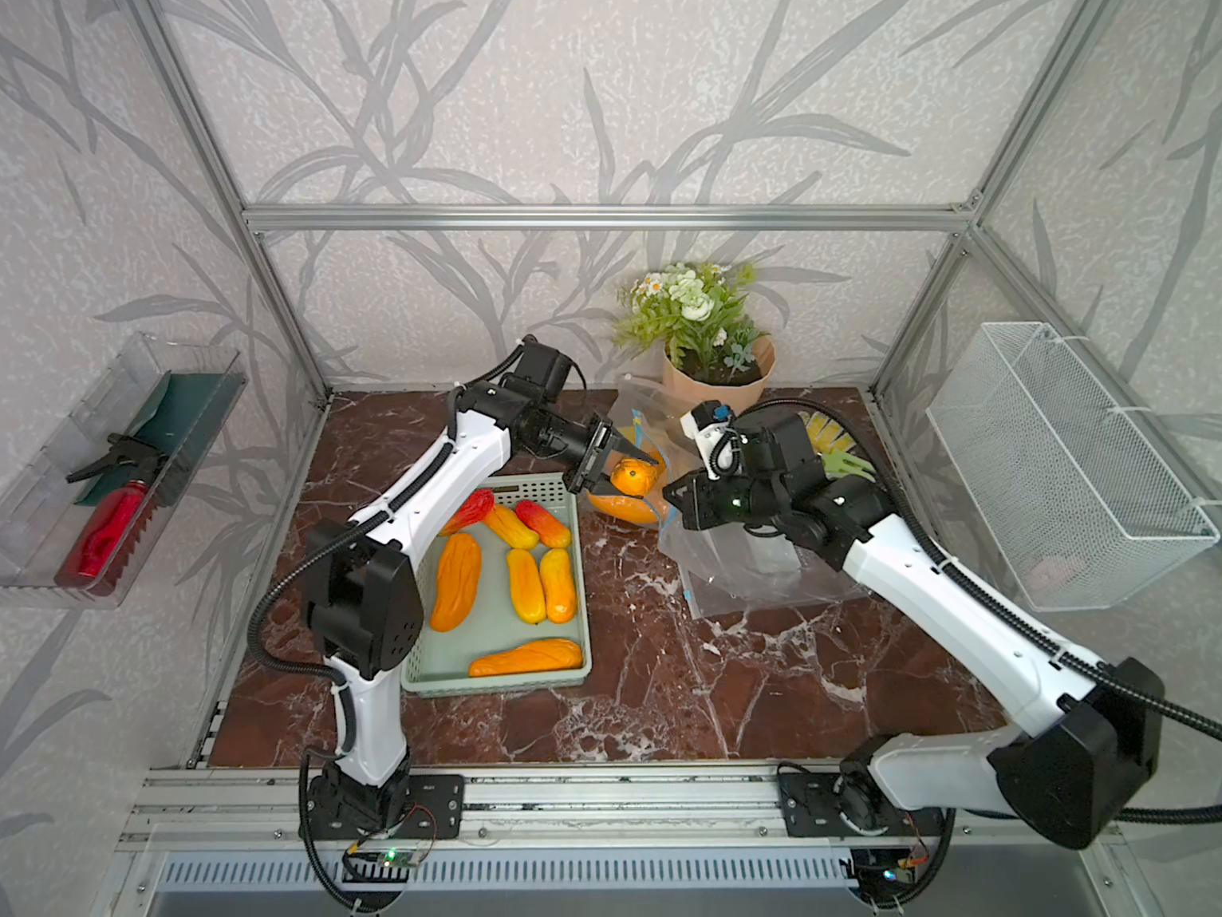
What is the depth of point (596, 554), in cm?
98.6
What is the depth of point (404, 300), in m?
1.11
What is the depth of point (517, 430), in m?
0.63
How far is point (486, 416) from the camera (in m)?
0.61
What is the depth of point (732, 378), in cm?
108.2
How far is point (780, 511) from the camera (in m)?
0.58
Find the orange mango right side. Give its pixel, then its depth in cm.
(556, 571), 91.4 cm
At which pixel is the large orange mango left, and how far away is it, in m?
(459, 566), 0.905 m
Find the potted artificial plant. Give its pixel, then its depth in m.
(693, 312), 0.923 m
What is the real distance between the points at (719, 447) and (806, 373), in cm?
68.0
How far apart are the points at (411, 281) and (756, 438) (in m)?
0.74
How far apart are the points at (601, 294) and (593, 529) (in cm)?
43.8
